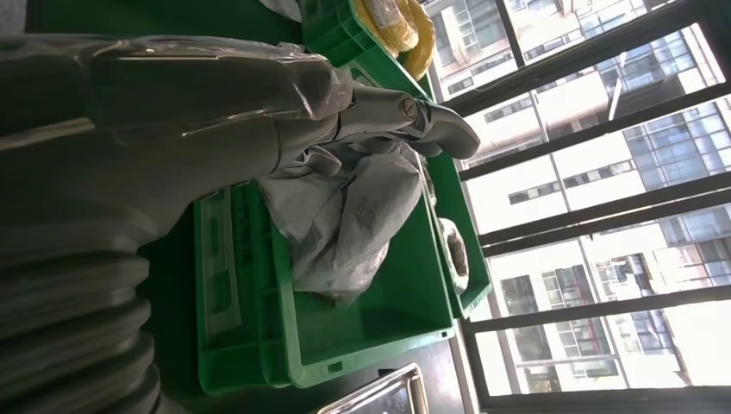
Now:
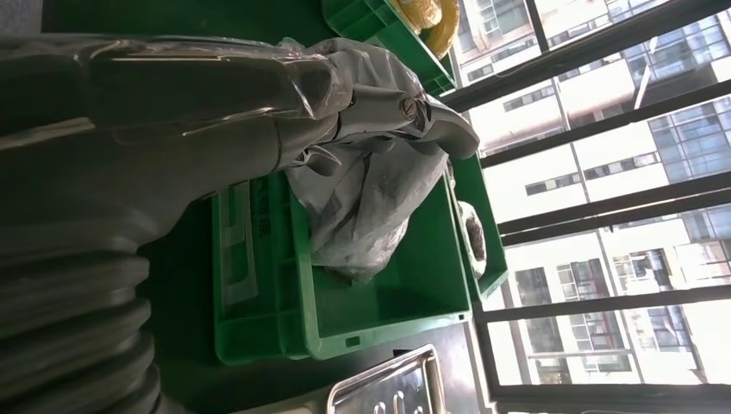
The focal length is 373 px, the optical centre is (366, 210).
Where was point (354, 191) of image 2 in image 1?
[333, 222]
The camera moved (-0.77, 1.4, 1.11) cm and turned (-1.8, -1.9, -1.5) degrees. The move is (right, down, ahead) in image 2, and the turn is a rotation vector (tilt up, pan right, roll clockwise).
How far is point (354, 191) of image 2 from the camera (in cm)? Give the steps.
In image 1: (333, 222)
Lens distortion: small
Corrected for the turn = (333, 222) rotated by (1.8, 1.9, 1.5) degrees = (345, 210)
Shift in y = 210 - 191 = 19 px
Pixels from centre = 210 - 210 = 0 px
Depth = (focal length * move down - pixels from centre * move ahead) / shift = (373 * 1.4 - 0 * 1.11) / 19 = (522.2 - 0) / 19 = 522.2 / 19 = 27.5 cm
